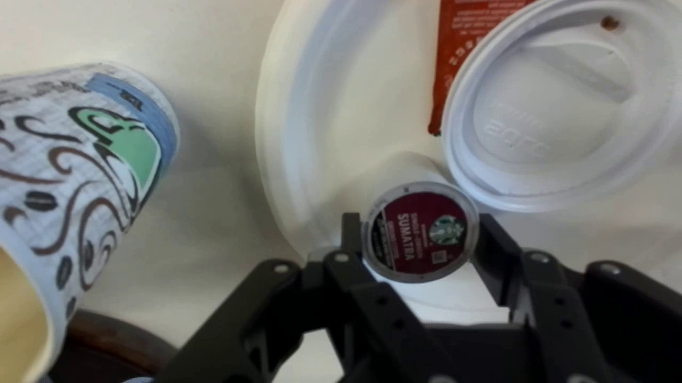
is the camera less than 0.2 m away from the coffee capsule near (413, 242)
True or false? true
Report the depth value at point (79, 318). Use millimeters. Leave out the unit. 236
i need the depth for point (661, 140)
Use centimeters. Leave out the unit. 16
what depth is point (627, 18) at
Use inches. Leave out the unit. 5
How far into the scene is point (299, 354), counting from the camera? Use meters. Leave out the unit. 0.26
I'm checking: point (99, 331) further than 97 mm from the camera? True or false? true
